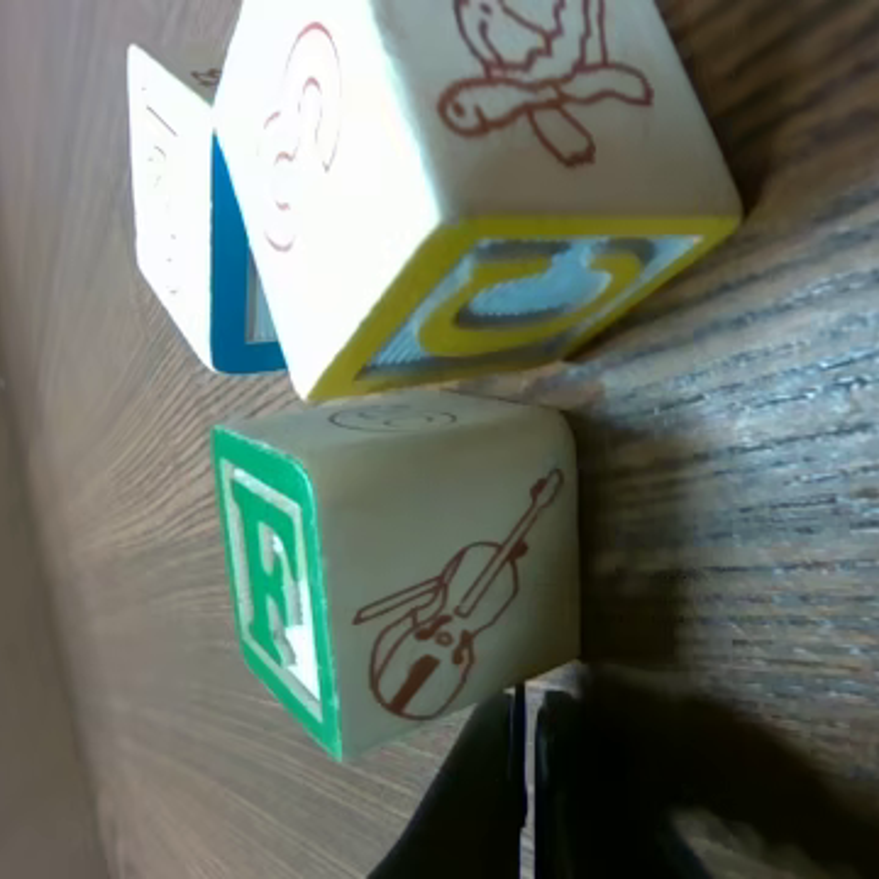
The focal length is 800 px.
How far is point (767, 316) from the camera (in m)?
0.064
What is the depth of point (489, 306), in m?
0.061
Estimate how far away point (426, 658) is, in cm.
7.8
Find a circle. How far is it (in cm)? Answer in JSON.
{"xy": [394, 416], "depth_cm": 8.3}
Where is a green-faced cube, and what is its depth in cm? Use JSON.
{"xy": [394, 496], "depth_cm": 7.4}
